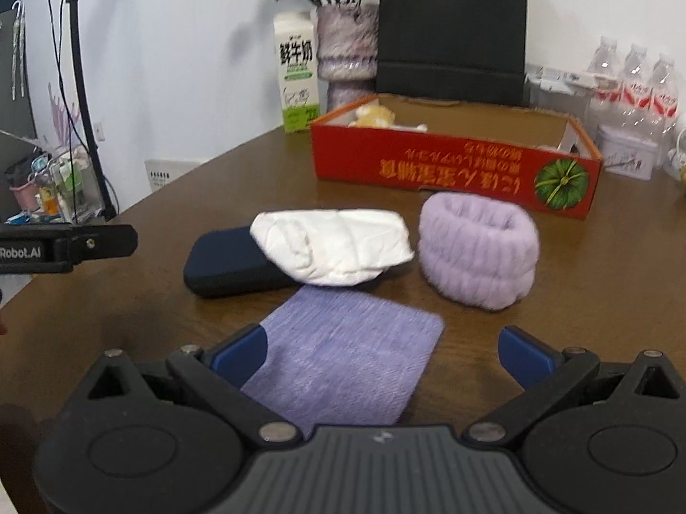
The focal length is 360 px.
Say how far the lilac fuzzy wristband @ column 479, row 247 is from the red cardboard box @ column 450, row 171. Best guess: 178 mm.
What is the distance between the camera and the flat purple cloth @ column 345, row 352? Looks like 180 mm.
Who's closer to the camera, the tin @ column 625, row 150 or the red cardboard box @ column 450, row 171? The nearer one is the red cardboard box.
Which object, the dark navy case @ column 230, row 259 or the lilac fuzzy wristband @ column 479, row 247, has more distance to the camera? The more distant is the dark navy case.
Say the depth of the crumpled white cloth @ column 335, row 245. About 237 mm.
